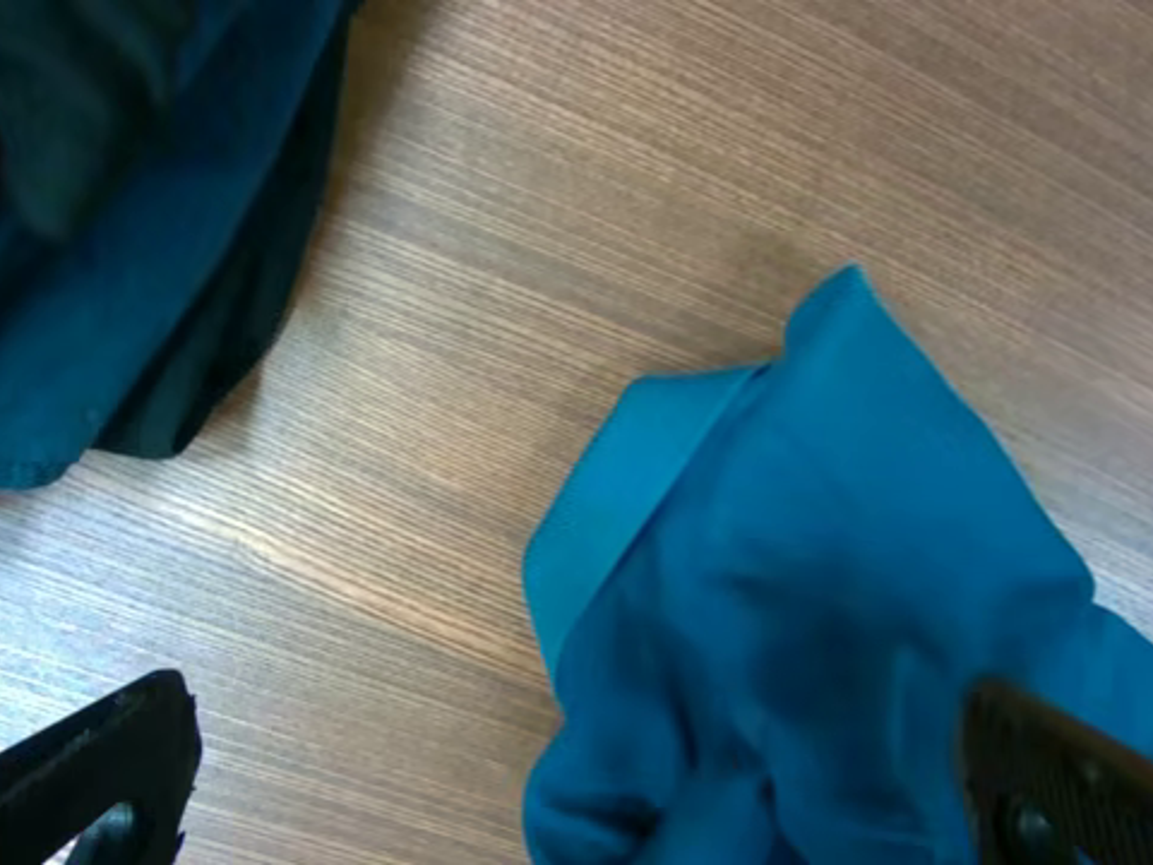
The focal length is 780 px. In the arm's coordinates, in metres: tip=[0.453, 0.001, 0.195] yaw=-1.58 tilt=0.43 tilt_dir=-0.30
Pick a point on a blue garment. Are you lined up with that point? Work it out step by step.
Blue garment: pixel (801, 561)
Where the gripper would land: (507, 496)
Offset right in the image ≈ 0.111 m
Offset up in the image ≈ -0.023 m
Image right, in the arm's axes = (cos(yaw), sin(yaw)) = (cos(-1.58), sin(-1.58)) = (-0.009, -1.000)
Image up, in the arm's axes = (-sin(yaw), cos(yaw)) = (1.000, -0.009)
Move = offset right * image right + offset up * image up = 0.111 * (-0.009, -1.000) + (-0.023) * (1.000, -0.009) = (-0.024, -0.111) m
Goal = tip + move = (0.453, 0.001) + (-0.024, -0.111) = (0.429, -0.110) m
Length of the move = sqrt((-0.024)^2 + (-0.111)^2) = 0.114 m
Lined up (within 0.02 m)? 0.114 >= 0.02, so no
